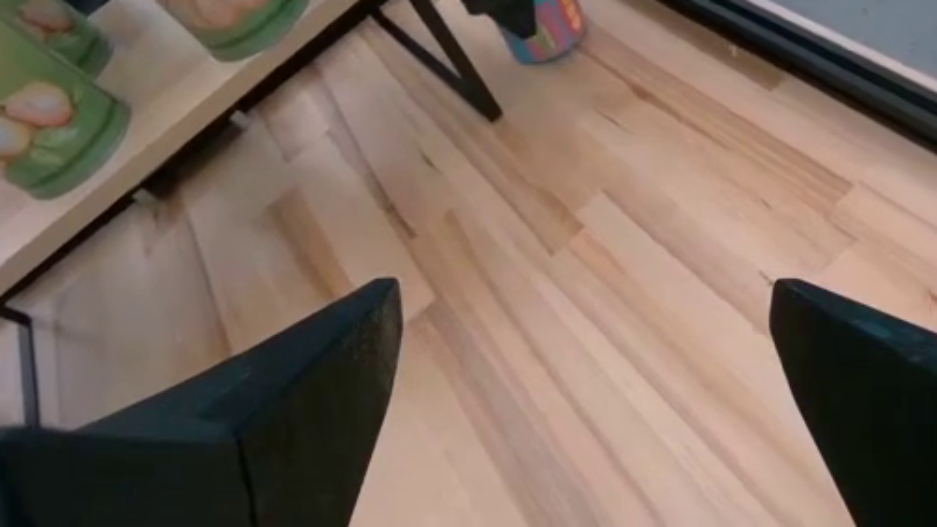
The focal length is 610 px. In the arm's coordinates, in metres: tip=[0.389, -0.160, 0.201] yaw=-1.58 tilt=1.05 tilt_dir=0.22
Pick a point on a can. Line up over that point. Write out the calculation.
Can: at (547, 25)
Going straight down, the gripper lands at: (734, 507)
Offset right in the picture ≈ -0.065 m
Offset up in the picture ≈ 0.296 m
Picture right, in the arm's axes = (cos(yaw), sin(yaw)) = (cos(-1.58), sin(-1.58)) = (-0.009, -1.000)
Picture up, in the arm's axes = (-sin(yaw), cos(yaw)) = (1.000, -0.009)
Move = offset right × picture right + offset up × picture up = -0.065 × (-0.009, -1.000) + 0.296 × (1.000, -0.009) = (0.297, 0.062) m
New position = tip + move = (0.389, -0.160) + (0.297, 0.062) = (0.686, -0.098) m
Distance to move = √(0.297² + 0.062²) = 0.303 m
Lined up to begin with (within 0.02 m)? 0.303 ≥ 0.02, so no
